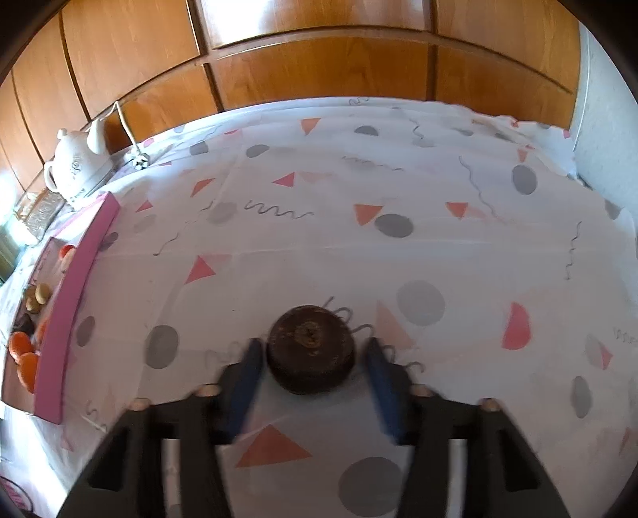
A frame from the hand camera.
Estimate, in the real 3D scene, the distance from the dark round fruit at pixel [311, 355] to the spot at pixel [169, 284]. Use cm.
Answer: 13.1 cm
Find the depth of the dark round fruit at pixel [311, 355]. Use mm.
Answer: 103 mm
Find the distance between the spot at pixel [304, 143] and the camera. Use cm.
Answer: 27.2 cm
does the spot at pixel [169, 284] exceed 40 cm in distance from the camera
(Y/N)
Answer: N
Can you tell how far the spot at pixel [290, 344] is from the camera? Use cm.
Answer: 10.6 cm
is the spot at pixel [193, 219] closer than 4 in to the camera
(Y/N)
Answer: N
